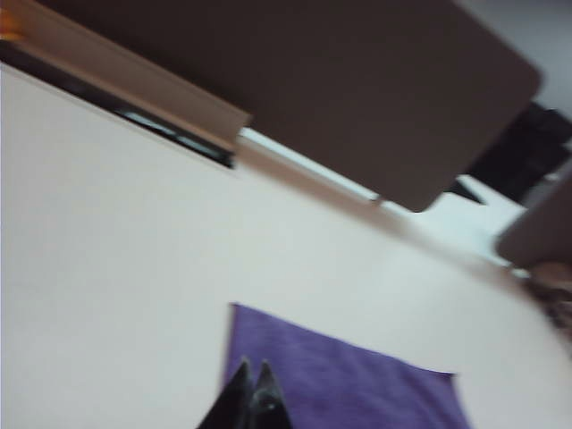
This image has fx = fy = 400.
the cloth near (357, 384) distance to camera:
39.4 centimetres
measured distance the spot at (295, 340) to the cloth near (357, 384):
7.4 centimetres
farther from camera (the spot at (295, 340) vs the spot at (478, 388)):
the spot at (478, 388)
farther one between the spot at (281, 163) and the spot at (93, 356):
the spot at (281, 163)
the spot at (100, 222) camera range:
37.6 centimetres
the spot at (315, 258) depth:
53.3 centimetres
